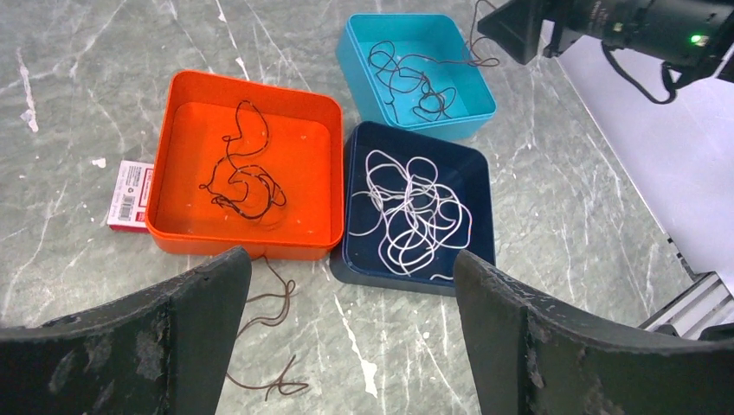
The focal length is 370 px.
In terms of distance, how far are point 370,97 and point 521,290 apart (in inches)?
16.55

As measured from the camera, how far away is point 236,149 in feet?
1.42

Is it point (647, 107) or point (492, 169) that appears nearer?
point (492, 169)

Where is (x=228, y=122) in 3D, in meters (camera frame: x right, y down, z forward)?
(-0.163, -0.104, 0.443)

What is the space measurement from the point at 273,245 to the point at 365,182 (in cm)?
16.0

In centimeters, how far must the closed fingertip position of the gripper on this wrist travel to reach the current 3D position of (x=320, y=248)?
23.3

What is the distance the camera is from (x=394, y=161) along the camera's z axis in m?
0.46

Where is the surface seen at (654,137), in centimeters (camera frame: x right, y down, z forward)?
(53.0, -13.2, 67.8)

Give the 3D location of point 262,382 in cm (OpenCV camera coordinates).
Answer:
(-10.0, 16.8, 36.1)

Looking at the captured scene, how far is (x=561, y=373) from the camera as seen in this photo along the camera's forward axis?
67mm

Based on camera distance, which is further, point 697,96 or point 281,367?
point 697,96

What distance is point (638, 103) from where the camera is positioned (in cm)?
68.5

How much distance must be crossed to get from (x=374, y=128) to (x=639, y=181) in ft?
1.93

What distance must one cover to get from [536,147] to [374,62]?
0.30 metres

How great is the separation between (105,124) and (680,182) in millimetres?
888

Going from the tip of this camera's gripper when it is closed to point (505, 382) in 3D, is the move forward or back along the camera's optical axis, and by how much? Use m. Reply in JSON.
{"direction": "back", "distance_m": 0.056}

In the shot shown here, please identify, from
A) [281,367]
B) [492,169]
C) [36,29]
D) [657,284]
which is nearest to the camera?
[281,367]

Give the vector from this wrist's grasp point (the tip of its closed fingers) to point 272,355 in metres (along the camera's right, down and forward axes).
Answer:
(-0.088, 0.128, 0.223)

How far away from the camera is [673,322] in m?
0.58

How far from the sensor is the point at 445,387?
1.380 feet

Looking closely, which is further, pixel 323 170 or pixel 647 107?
pixel 647 107

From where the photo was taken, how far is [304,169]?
17.90 inches

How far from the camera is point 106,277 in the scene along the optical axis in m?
0.35

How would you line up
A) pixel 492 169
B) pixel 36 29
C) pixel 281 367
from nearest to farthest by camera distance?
1. pixel 281 367
2. pixel 36 29
3. pixel 492 169

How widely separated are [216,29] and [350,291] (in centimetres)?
38.0

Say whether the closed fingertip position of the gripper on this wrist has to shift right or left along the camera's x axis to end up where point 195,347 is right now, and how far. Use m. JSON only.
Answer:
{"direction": "left", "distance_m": 0.040}

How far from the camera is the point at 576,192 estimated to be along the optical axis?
613 mm
